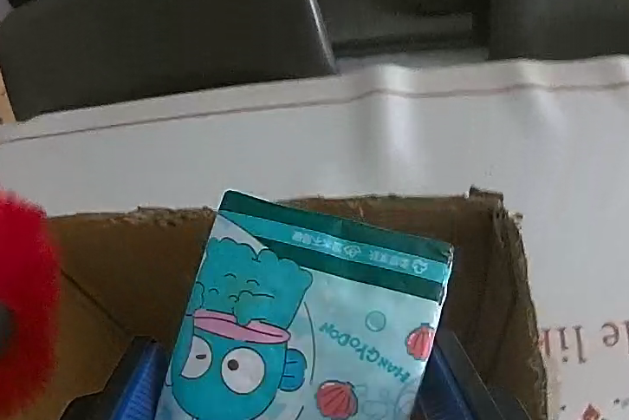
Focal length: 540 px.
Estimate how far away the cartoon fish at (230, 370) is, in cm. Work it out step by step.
Physical size: about 2.3 cm
Edges: (185, 326), (268, 407)
Size in pixels = sqrt((268 - 185)^2 + (407 - 326)^2) = 116 px
Depth = focal length * physical size / size in pixels = 540 * 2.3 / 116 = 10.7 cm
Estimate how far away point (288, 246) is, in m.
0.104
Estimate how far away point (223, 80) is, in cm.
50.3
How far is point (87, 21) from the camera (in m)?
0.488
